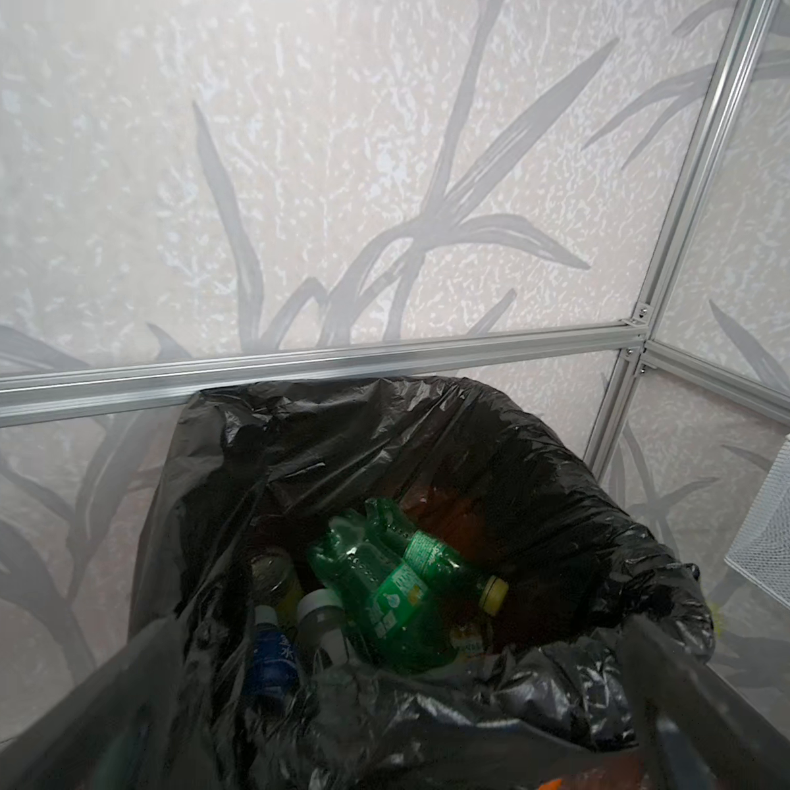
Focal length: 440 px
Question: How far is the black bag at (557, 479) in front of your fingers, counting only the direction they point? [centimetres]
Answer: 22.1 centimetres forward.

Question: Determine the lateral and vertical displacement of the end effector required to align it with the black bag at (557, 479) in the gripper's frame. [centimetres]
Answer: You'd move 12.8 centimetres right and 12.6 centimetres down.

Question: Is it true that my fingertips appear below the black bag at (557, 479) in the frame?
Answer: Yes.

